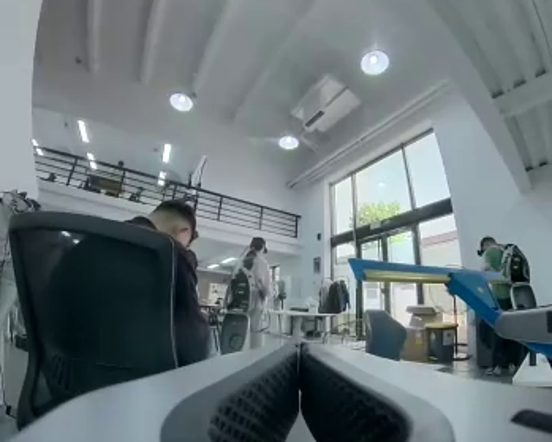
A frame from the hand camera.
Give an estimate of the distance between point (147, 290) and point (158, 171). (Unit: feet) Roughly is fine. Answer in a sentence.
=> Between point (147, 290) and point (158, 171), the distance is 21 feet.
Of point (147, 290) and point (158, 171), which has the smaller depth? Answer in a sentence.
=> Weighing point (147, 290) against point (158, 171) for camera distance, the nearer is point (147, 290).
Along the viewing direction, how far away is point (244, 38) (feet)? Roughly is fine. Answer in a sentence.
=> From where the picture was taken, point (244, 38) is about 14 feet away.
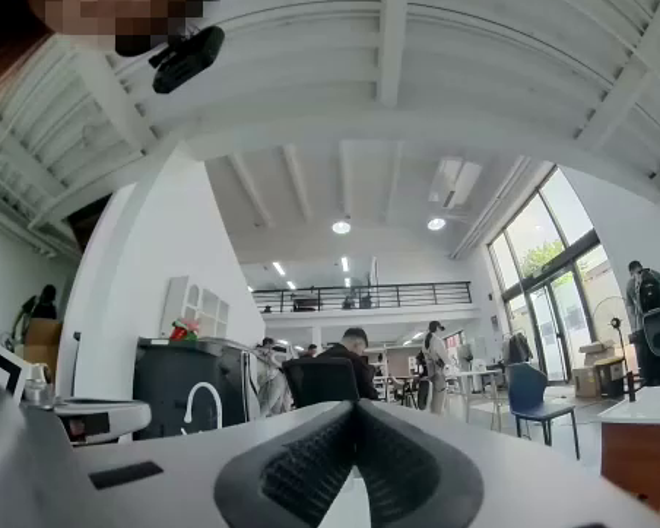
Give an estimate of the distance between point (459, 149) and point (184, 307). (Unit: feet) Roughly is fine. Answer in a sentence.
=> Between point (459, 149) and point (184, 307), the distance is 21 feet.
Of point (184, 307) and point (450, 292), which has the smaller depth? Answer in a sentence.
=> Weighing point (184, 307) against point (450, 292) for camera distance, the nearer is point (184, 307).
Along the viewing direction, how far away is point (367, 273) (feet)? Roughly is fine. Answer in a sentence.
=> From where the picture was taken, point (367, 273) is about 25 feet away.
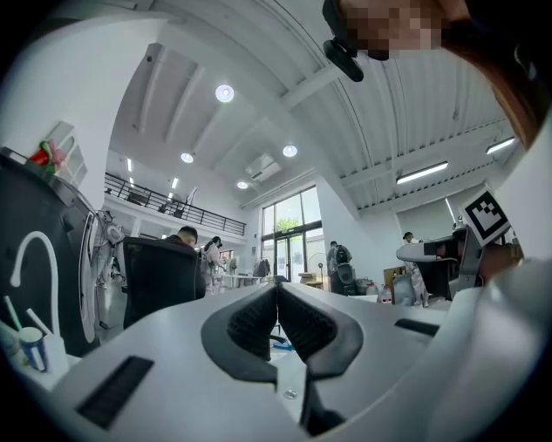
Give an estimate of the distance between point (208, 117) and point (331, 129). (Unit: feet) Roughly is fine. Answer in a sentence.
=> Between point (208, 117) and point (331, 129), the distance is 16 feet.
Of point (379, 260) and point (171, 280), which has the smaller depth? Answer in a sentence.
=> Weighing point (379, 260) against point (171, 280) for camera distance, the nearer is point (171, 280).
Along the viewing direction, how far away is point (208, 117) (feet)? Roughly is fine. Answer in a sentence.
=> From where the picture was taken, point (208, 117) is about 13 feet away.
